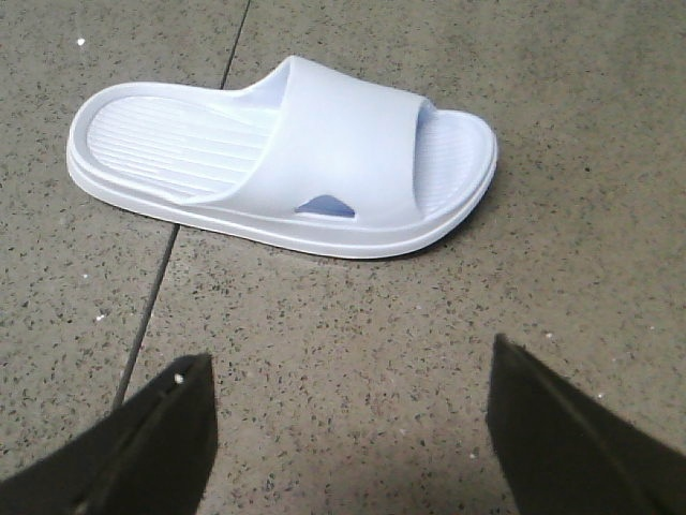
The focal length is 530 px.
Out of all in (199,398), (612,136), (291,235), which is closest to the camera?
(199,398)

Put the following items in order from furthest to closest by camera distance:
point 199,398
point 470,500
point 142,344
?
point 142,344, point 470,500, point 199,398

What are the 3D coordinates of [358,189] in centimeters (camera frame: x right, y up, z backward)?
(1.0, 2.8, -26.6)

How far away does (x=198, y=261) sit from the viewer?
0.932 feet

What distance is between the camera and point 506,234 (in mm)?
298

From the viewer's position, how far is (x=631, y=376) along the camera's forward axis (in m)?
0.254

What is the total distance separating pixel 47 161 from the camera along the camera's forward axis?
32.0 cm

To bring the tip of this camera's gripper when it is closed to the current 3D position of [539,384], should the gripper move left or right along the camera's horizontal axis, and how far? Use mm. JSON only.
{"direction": "right", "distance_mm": 32}

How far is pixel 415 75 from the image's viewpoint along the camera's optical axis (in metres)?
0.371

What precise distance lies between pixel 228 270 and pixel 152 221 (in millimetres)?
56

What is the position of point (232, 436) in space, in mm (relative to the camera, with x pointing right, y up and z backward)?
(-48, -84, -234)

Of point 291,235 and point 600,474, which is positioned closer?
point 600,474

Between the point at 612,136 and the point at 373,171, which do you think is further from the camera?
the point at 612,136

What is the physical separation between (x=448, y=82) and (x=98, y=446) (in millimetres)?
342

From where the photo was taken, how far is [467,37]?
0.397 meters

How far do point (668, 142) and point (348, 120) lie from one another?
216 millimetres

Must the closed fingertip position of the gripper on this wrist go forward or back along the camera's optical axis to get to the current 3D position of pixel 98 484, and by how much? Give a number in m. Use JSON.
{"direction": "back", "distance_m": 0.048}

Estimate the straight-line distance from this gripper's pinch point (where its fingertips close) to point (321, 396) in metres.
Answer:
0.134

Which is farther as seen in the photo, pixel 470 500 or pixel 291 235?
pixel 291 235

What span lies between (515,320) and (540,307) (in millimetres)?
16

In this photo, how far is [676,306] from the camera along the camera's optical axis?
275 millimetres

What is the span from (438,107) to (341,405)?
21.0cm

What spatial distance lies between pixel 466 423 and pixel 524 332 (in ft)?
0.187

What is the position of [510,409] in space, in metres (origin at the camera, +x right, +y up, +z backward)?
(0.033, -0.032, -0.103)

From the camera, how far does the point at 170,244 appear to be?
29.0 centimetres

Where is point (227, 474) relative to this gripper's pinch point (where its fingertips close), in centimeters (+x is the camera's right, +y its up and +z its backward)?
(-5.0, -6.5, -10.9)

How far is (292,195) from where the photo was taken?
26.4cm
